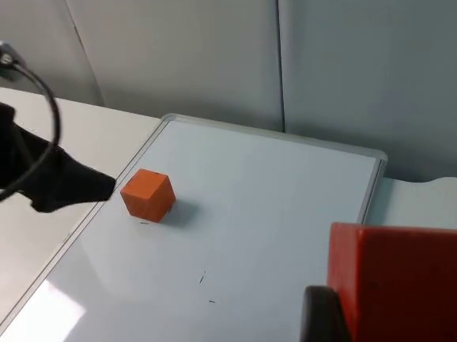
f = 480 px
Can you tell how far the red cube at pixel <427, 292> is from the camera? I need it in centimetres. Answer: 9.7
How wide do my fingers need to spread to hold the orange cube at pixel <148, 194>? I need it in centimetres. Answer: 7.0
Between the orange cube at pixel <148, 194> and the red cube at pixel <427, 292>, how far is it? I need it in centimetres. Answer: 59.1
